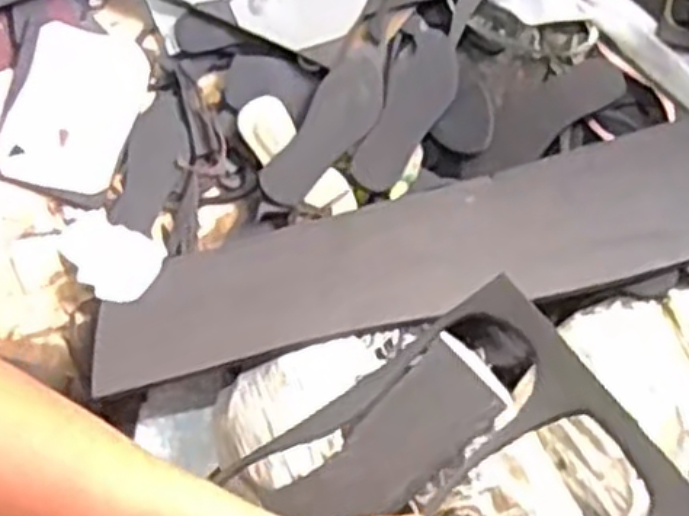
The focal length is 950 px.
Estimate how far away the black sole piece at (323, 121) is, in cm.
133.6
